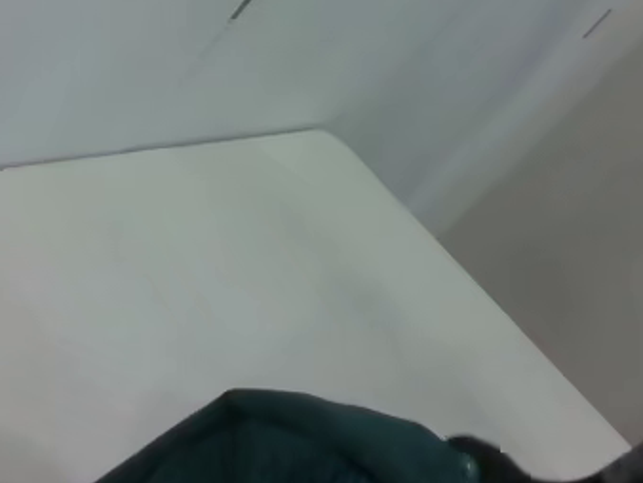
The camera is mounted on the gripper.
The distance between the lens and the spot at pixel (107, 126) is 60 centimeters.
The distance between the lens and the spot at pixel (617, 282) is 155 centimeters.
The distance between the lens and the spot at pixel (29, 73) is 50 centimeters.
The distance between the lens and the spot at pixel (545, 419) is 78 centimeters.
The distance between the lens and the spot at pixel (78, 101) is 55 centimeters.
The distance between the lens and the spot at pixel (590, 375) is 159 centimeters.
